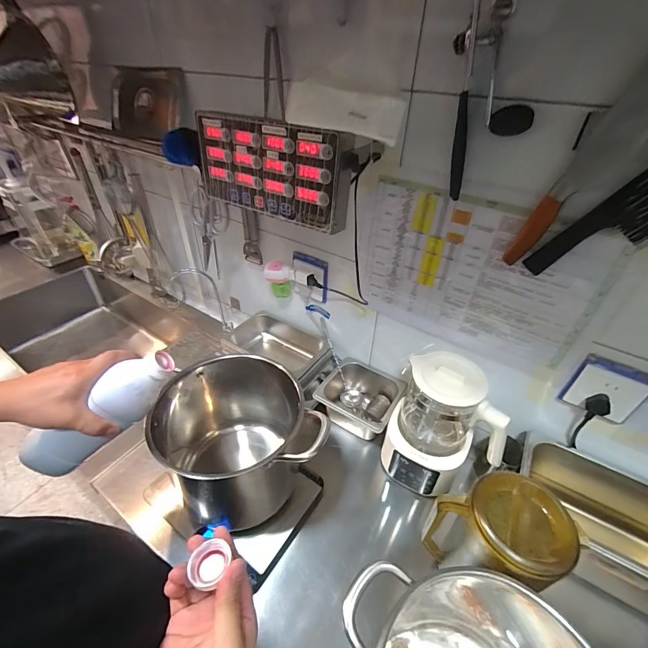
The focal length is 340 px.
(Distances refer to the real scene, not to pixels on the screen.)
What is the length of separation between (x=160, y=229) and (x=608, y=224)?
42.26 inches

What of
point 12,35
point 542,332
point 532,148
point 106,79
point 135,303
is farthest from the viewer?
point 135,303

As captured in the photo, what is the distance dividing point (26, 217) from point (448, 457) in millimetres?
1353

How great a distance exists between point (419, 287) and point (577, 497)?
0.486 metres

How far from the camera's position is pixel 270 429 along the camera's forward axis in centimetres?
73.6

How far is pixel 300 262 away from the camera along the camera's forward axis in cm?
74.8

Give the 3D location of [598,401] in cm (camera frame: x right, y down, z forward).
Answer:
(42.3, 11.9, 52.3)

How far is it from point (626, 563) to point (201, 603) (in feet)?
1.896

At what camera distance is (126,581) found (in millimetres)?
306

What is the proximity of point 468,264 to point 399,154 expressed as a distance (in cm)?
20.3

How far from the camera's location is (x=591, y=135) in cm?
37.4

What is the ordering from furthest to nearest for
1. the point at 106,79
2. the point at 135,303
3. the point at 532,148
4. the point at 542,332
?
the point at 135,303, the point at 106,79, the point at 542,332, the point at 532,148

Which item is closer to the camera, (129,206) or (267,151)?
(267,151)

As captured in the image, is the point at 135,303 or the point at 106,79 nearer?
the point at 106,79

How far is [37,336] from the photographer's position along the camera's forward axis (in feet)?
3.847

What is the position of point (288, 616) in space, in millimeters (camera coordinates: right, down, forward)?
(-53, 444, 515)

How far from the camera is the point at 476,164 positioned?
0.474 meters

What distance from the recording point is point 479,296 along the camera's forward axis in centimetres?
57.0

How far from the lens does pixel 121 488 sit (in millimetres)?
647

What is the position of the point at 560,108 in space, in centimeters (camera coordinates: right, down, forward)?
(26.6, -24.3, 38.3)

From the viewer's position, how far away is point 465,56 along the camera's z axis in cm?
36.7

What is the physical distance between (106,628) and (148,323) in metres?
1.157

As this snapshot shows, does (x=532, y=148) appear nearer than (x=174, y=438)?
Yes
